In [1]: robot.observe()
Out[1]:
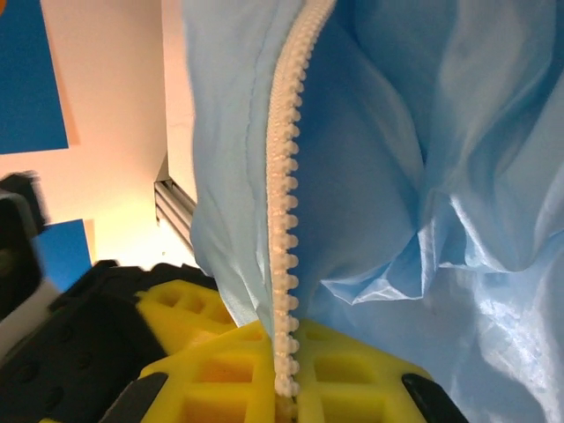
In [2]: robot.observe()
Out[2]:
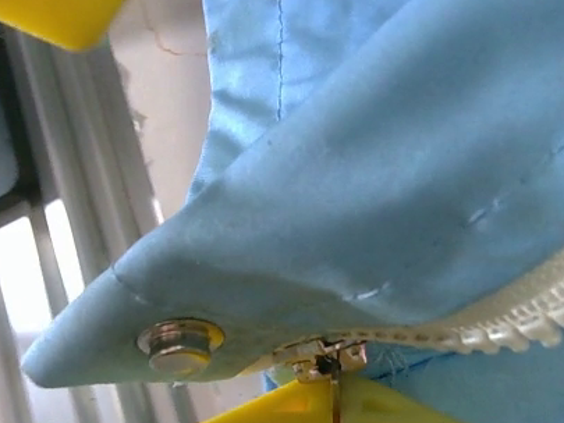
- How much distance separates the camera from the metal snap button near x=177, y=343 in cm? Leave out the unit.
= 6.9
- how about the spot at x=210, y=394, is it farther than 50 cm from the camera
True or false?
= False.
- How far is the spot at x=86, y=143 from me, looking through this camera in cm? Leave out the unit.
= 23.7
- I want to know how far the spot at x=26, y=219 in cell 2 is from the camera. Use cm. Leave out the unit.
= 24.1
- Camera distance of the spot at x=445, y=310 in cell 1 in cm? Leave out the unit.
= 18.1
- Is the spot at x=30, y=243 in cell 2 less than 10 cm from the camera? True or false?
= False.
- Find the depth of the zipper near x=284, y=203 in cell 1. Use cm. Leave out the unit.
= 6.4
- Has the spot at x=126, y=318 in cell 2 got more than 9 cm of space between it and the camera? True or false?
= False.
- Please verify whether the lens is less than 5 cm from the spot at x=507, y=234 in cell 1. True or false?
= False.
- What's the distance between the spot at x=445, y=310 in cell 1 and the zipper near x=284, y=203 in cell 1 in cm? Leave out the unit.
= 15.5
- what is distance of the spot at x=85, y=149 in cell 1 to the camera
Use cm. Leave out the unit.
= 52.5
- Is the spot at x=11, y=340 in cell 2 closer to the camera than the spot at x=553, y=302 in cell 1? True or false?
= False.
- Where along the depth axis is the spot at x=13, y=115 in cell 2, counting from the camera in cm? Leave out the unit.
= 24.8
